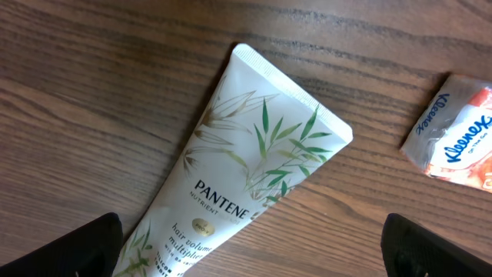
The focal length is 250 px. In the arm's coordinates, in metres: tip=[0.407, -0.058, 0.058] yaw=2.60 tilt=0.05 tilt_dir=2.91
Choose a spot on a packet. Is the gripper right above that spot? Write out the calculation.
Packet: pixel (447, 147)
Spot straight below the gripper: (242, 178)
Error right in the image ≈ 0.107 m
Error up in the image ≈ 0.014 m
Image right, in the arm's axes = (cos(yaw), sin(yaw)) = (cos(2.60), sin(2.60)) = (-0.857, 0.516)
Image up, in the arm's axes = (-sin(yaw), cos(yaw)) = (-0.516, -0.857)
Move = error right · image right + error up · image up = 0.107 · (-0.857, 0.516) + 0.014 · (-0.516, -0.857) = (-0.099, 0.043) m
Target = tip + move = (0.407, -0.058) + (-0.099, 0.043) = (0.308, -0.015) m
Length of the move = √((-0.099)² + 0.043²) = 0.108 m
Lined up (within 0.02 m)? 0.108 ≥ 0.02, so no
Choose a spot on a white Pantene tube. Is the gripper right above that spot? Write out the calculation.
White Pantene tube: pixel (267, 135)
Spot straight below the gripper: (242, 178)
Error right in the image ≈ 0.013 m
Error up in the image ≈ 0.019 m
Image right, in the arm's axes = (cos(yaw), sin(yaw)) = (cos(2.60), sin(2.60)) = (-0.857, 0.516)
Image up, in the arm's axes = (-sin(yaw), cos(yaw)) = (-0.516, -0.857)
Move = error right · image right + error up · image up = 0.013 · (-0.857, 0.516) + 0.019 · (-0.516, -0.857) = (-0.021, -0.010) m
Target = tip + move = (0.407, -0.058) + (-0.021, -0.010) = (0.386, -0.068) m
Length of the move = √((-0.021)² + (-0.010)²) = 0.023 m
Lined up (within 0.02 m)? 0.023 ≥ 0.02, so no
